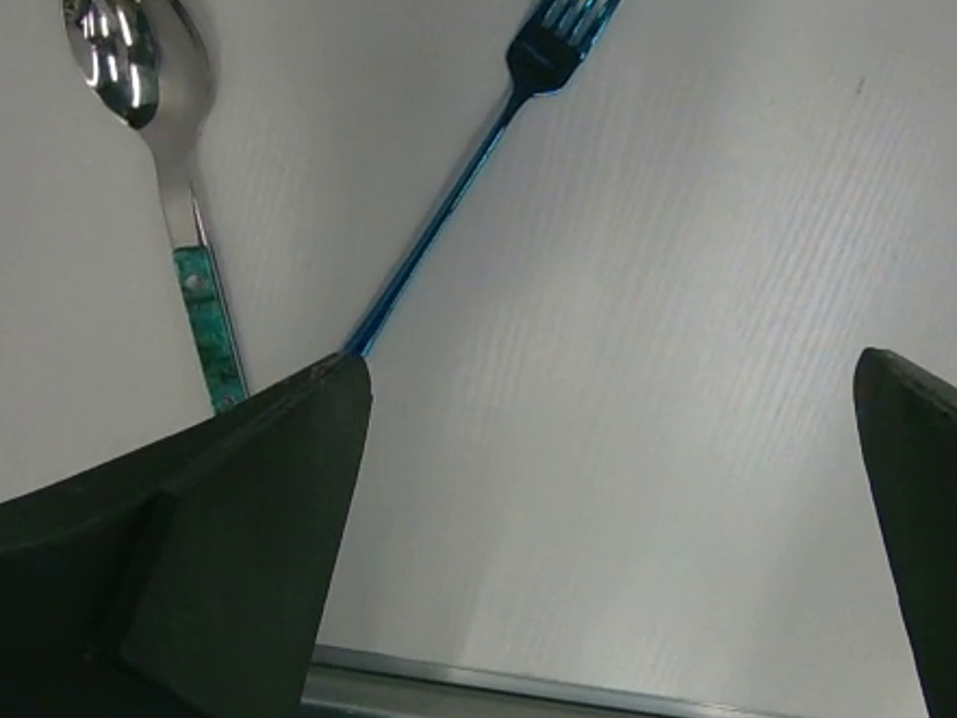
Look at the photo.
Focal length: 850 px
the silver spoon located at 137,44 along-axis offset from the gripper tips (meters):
0.135
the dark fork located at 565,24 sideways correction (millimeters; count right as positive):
-16
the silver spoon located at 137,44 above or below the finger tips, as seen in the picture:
above
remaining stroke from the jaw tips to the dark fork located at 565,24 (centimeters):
16.7
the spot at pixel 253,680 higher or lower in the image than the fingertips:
lower
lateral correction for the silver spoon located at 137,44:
left
